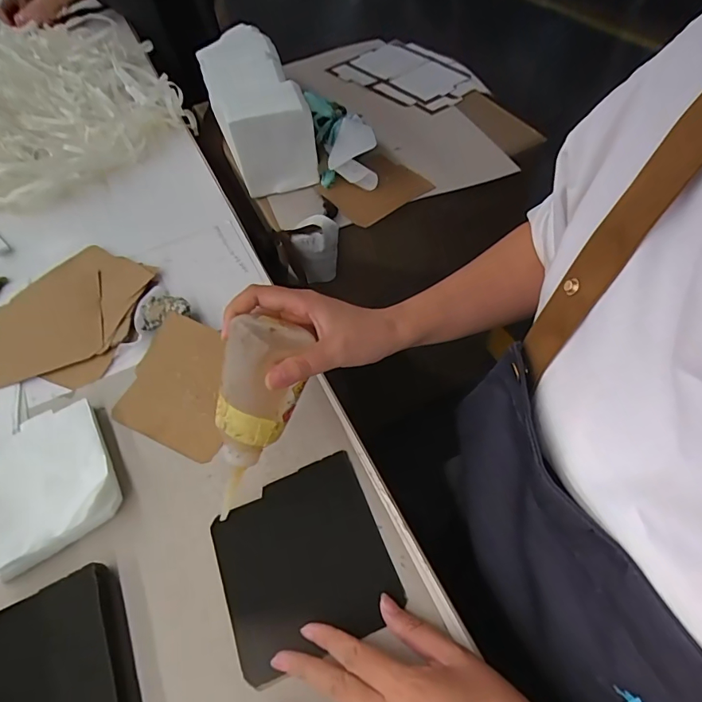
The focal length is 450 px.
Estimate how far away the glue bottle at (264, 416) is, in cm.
34.8
